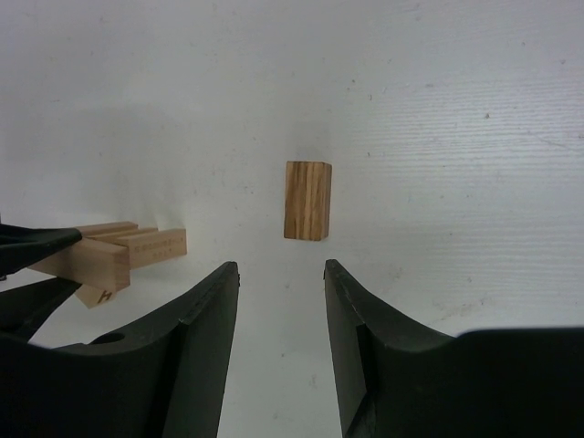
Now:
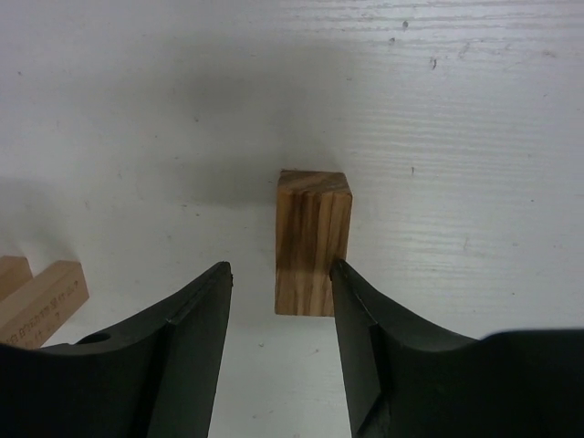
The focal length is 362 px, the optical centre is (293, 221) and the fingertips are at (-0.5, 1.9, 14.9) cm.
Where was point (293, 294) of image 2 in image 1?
[293, 222]
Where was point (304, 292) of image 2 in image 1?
[299, 221]
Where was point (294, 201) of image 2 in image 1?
[294, 166]
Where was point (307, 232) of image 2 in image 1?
[301, 183]
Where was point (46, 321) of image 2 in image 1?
[164, 250]
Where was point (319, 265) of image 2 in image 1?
[307, 204]
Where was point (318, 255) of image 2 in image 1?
[307, 197]
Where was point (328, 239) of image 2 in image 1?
[312, 187]
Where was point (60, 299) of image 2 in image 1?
[173, 242]
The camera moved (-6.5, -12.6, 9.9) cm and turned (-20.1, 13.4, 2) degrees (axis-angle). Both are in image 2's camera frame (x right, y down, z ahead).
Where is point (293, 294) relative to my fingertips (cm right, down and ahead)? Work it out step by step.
Same point in image 1: (293, 222)
Lens distortion: small
Corrected for the turn = (293, 222) rotated by (20.1, -13.4, -2) degrees = (201, 89)
Disparity in y = 89 - 294 = -205 px
Pixels from centre = 89 - 221 = -132 px
Depth = (focal length * move down - pixels from centre * move ahead) / disparity = (362 * (-12.6) - (-132) * 9.9) / (-205) = (-4561.2 - (-1306.8)) / (-205) = -3254.4 / (-205) = 15.9 cm
Right of the camera = (x - centre x) * depth / focal length = (293 - 293) * 15.9 / 362 = 0.0 cm
Down from the camera = (y - centre y) * depth / focal length = (294 - 221) * 15.9 / 362 = 3.2 cm
Offset = (right, down, depth) - fingertips = (0.0, 3.2, 15.9) - (-0.5, 1.9, 14.9) = (0.5, 1.3, 1.0) cm
Is that point where the fingertips would close? maybe
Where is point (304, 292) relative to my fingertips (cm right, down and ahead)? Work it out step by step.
Same point in image 1: (299, 221)
Lens distortion: small
Corrected for the turn = (299, 221) rotated by (20.1, -13.4, -2) degrees = (207, 88)
Disparity in y = 88 - 292 = -204 px
Pixels from centre = 88 - 221 = -133 px
Depth = (focal length * move down - pixels from centre * move ahead) / disparity = (362 * (-12.6) - (-133) * 9.9) / (-204) = (-4561.2 - (-1316.7)) / (-204) = -3244.5 / (-204) = 15.9 cm
Right of the camera = (x - centre x) * depth / focal length = (304 - 293) * 15.9 / 362 = 0.5 cm
Down from the camera = (y - centre y) * depth / focal length = (292 - 221) * 15.9 / 362 = 3.1 cm
Offset = (right, down, depth) - fingertips = (0.5, 3.1, 15.9) - (-0.5, 1.9, 14.9) = (1.0, 1.2, 1.0) cm
Is that point where the fingertips would close? maybe
